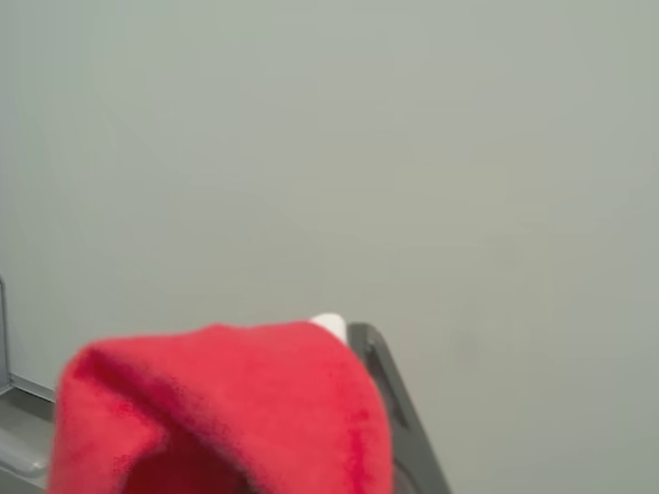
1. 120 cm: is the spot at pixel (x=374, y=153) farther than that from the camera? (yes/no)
no
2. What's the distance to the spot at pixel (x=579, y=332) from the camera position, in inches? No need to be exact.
approx. 22 in
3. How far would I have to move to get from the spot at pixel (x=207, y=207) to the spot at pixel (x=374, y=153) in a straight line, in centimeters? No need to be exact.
approx. 20 cm
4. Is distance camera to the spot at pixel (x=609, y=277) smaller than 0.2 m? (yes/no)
no
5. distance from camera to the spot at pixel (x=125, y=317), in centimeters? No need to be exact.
approx. 73 cm
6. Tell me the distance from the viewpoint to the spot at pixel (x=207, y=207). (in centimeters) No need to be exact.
approx. 65 cm
